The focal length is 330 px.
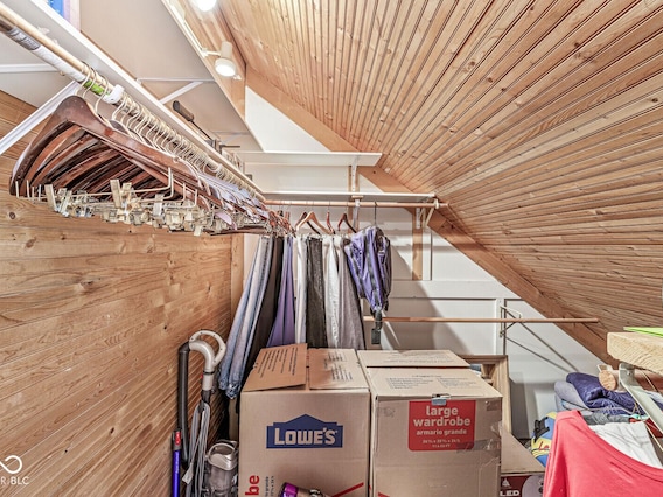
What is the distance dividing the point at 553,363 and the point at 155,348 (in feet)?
8.94

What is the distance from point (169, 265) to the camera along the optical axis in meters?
1.30

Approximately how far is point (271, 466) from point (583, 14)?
64.0 inches

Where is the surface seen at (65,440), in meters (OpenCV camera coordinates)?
(-0.64, 0.46, 0.79)

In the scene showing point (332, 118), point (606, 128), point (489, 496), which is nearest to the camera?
point (606, 128)

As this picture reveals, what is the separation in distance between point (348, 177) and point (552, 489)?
2.08 meters

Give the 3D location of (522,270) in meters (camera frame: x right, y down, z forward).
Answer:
(1.35, 0.15, 2.31)

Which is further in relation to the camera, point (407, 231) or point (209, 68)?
point (407, 231)

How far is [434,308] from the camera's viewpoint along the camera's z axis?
97.1 inches

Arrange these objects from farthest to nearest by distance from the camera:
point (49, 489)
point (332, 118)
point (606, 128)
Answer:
1. point (332, 118)
2. point (606, 128)
3. point (49, 489)

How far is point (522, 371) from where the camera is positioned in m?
2.49

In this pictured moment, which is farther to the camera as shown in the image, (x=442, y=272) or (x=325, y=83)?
(x=442, y=272)

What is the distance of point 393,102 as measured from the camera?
149 centimetres

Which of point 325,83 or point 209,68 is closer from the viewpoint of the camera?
point 209,68

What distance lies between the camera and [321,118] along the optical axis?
241cm

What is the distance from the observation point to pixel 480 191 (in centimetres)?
174

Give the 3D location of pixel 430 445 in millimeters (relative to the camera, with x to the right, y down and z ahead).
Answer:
(373, 743, 1238)

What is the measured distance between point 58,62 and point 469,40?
0.96 meters

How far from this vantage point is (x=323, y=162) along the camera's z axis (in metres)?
2.26

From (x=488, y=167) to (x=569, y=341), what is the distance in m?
1.84

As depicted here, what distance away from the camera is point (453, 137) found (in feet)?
4.70

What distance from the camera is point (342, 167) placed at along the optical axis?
2458 millimetres

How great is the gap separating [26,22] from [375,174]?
7.34 feet
